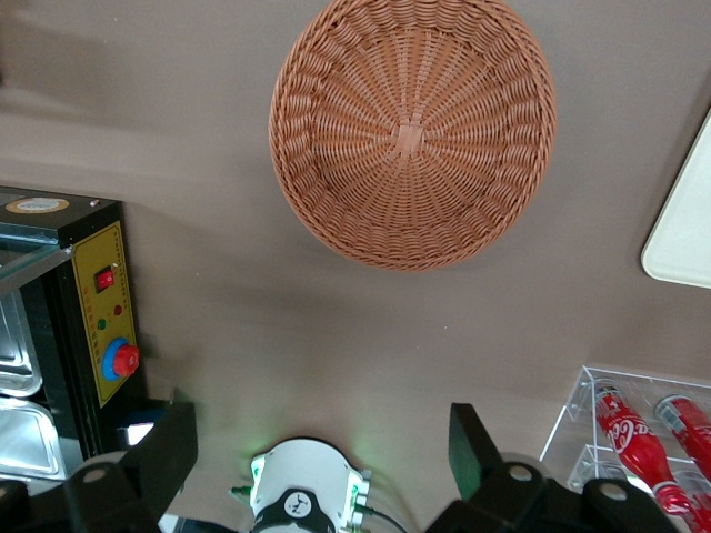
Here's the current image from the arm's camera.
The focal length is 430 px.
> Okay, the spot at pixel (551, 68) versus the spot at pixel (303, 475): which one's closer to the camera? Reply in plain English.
The spot at pixel (551, 68) is nearer the lens.
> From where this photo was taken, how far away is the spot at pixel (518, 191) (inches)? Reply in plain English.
It's roughly 18.3 inches from the lens.
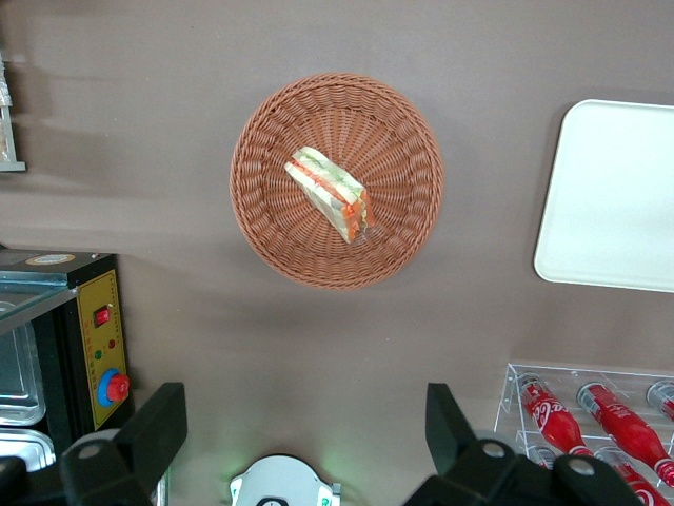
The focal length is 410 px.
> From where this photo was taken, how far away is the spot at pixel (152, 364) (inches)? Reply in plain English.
It's roughly 27.5 inches from the lens.
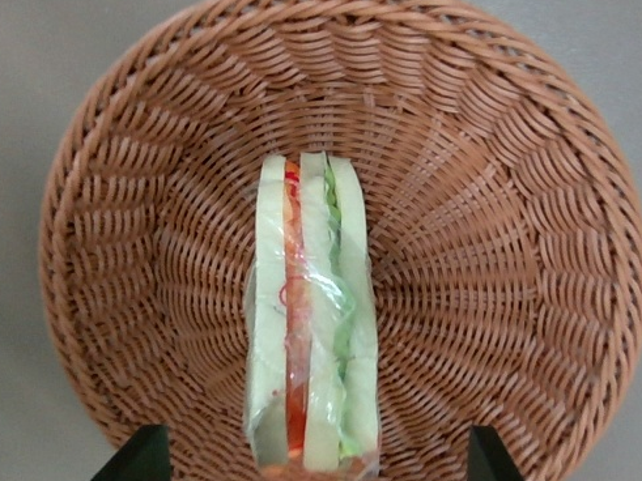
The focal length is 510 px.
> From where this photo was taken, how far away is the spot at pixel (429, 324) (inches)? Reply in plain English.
It's roughly 11.0 inches from the lens.
